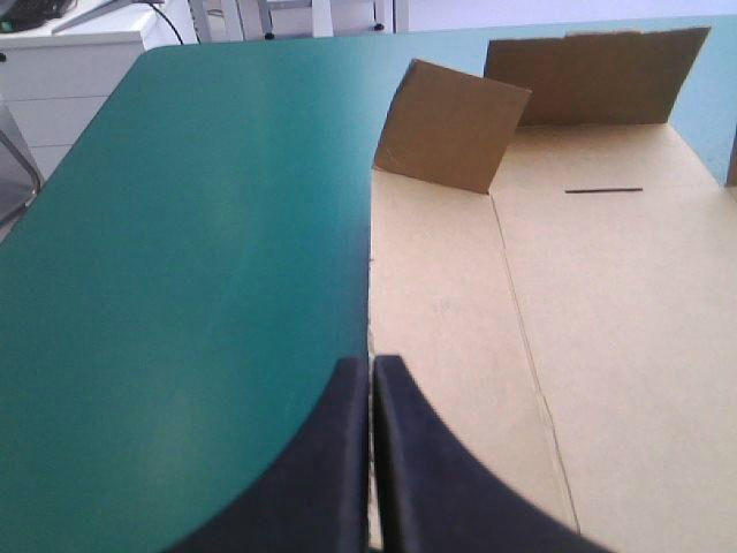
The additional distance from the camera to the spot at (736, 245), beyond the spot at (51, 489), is 104 mm.
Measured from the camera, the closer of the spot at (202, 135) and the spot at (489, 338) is the spot at (489, 338).
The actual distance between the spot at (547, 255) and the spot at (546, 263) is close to 9 mm.
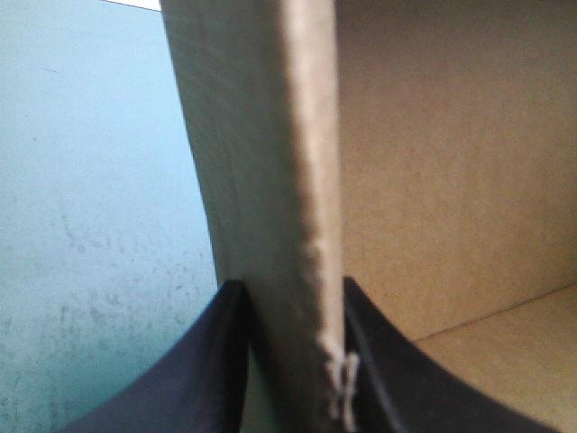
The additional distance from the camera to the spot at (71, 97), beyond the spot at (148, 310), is 64 mm.
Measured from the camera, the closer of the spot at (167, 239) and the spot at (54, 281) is the spot at (54, 281).
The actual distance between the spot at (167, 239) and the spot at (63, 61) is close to 198 mm.
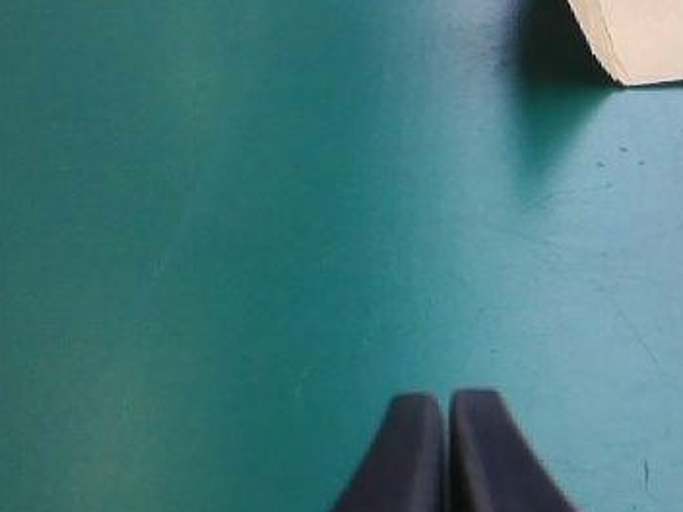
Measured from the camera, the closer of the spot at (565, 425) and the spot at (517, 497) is the spot at (517, 497).
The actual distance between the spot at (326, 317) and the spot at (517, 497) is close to 257 mm.
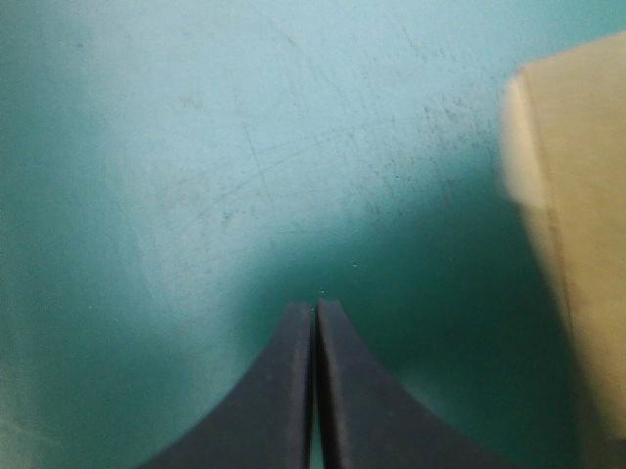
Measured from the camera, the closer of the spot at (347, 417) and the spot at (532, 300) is the spot at (347, 417).
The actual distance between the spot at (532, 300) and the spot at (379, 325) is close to 130 mm.
